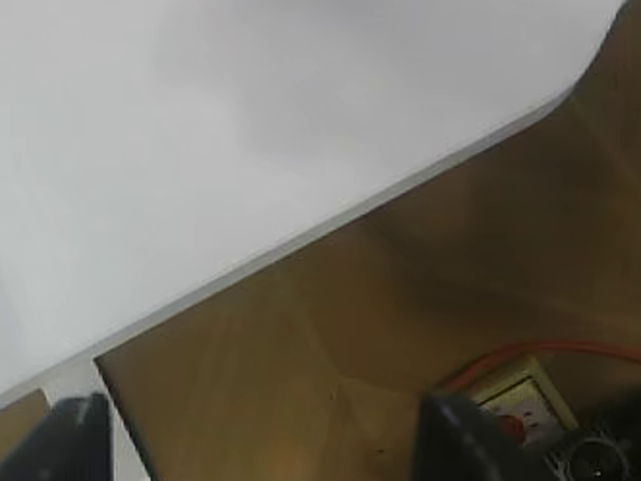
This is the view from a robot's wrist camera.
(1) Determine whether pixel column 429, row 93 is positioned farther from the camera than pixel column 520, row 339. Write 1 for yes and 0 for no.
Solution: 0
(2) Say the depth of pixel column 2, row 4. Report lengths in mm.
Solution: around 324 millimeters
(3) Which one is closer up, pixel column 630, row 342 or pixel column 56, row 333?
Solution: pixel column 56, row 333
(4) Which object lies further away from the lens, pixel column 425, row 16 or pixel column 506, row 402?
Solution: pixel column 506, row 402
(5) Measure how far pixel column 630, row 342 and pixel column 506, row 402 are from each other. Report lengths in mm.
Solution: around 160 millimeters
